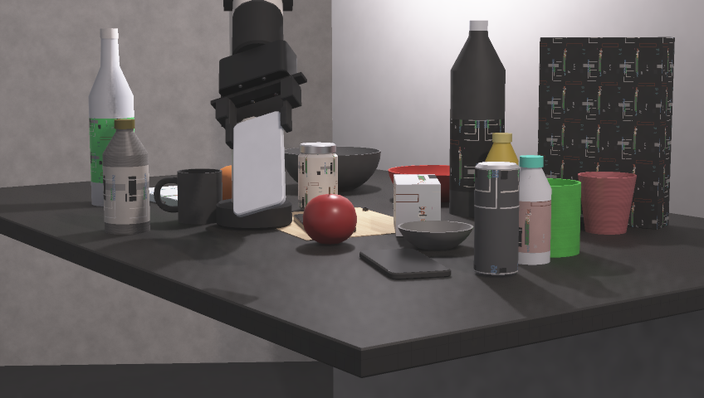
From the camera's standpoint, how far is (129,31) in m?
4.004

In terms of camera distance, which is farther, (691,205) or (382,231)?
(691,205)

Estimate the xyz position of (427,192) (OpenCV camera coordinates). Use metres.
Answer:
(0.108, -0.009, 1.682)

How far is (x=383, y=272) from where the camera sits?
142.9cm

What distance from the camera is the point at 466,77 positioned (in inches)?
73.35

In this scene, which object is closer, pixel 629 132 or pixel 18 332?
pixel 629 132

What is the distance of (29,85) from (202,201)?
239.0 centimetres

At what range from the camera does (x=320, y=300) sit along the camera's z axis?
128.7 centimetres

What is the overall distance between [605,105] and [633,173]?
0.364 feet

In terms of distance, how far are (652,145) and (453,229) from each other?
341 mm

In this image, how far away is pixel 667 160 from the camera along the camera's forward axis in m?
1.779

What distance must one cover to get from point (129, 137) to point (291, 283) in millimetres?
471

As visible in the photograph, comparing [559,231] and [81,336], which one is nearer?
[559,231]

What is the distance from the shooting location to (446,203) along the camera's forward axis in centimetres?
204.6

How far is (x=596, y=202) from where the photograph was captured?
67.33 inches

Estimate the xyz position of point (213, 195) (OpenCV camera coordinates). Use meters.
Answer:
(-0.213, -0.006, 1.826)

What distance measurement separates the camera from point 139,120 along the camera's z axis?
404.6 cm
